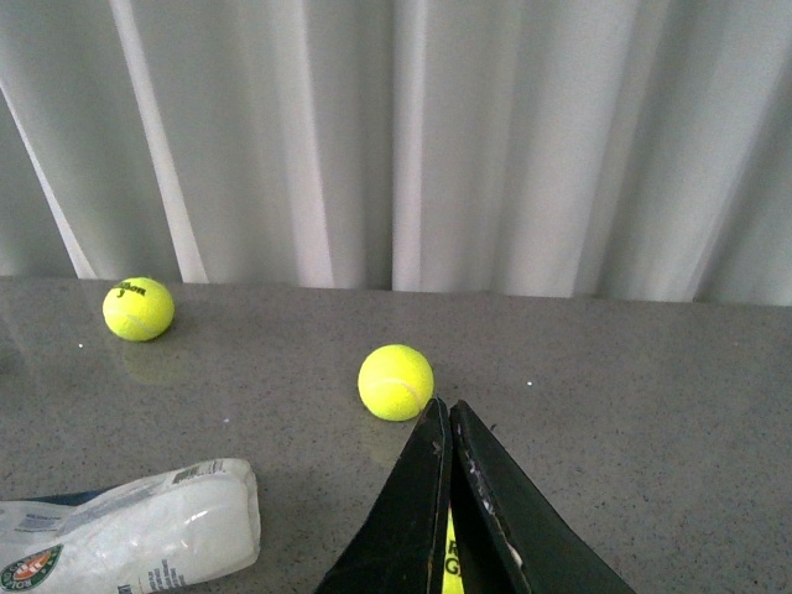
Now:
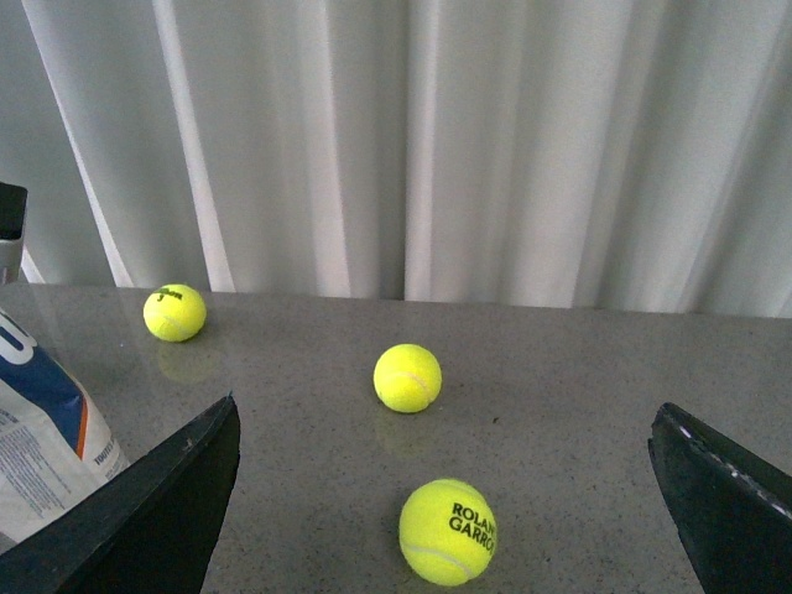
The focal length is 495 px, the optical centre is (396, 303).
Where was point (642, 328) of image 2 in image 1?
[648, 319]
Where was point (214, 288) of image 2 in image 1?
[186, 279]
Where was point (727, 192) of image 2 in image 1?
[742, 172]
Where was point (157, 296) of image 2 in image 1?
[117, 292]
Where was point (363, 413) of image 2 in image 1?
[347, 422]
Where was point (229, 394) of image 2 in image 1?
[199, 401]
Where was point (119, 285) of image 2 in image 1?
[80, 276]
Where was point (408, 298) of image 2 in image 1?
[396, 288]
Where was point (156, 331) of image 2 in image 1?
[118, 330]
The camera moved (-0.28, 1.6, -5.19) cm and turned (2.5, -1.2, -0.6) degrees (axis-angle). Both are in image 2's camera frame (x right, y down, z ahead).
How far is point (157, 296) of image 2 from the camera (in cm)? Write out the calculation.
Same point in image 1: (117, 292)
Lens distortion: small
Corrected for the turn = (117, 292) rotated by (-2.5, 1.2, 0.6) degrees = (131, 311)
Disparity in x = 131 − 157 = -26 px
Pixels from centre = 131 − 396 = -265 px
Depth = (focal length × move right − pixels from centre × move ahead) / disparity = (495 × (-0.28) − (-265) × (-5.19)) / (-26) = (-138.6 − 1375.35) / (-26) = -1513.95 / (-26) = 58.2 cm
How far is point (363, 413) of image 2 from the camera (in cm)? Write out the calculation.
Same point in image 1: (347, 422)
Lens distortion: small
Corrected for the turn = (347, 422) rotated by (-2.5, 1.2, 0.6) degrees = (356, 444)
Disparity in y = 444 − 413 = 31 px
Pixels from centre = 444 − 303 = 141 px
Depth = (focal length × move down − pixels from centre × move ahead) / disparity = (495 × 1.6 − 141 × (-5.19)) / 31 = (792 − (-731.79)) / 31 = 1523.79 / 31 = 49.2 cm
